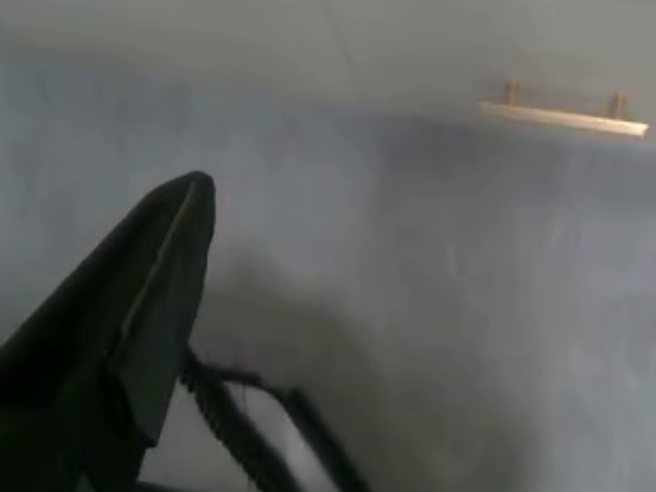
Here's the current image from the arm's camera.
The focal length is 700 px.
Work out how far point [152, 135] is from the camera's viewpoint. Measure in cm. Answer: 91.8
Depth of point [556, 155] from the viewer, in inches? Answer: 30.3
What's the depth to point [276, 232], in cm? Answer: 83.8
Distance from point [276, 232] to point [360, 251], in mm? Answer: 103
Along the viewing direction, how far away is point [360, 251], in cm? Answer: 80.6
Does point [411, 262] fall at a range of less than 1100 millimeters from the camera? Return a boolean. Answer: true
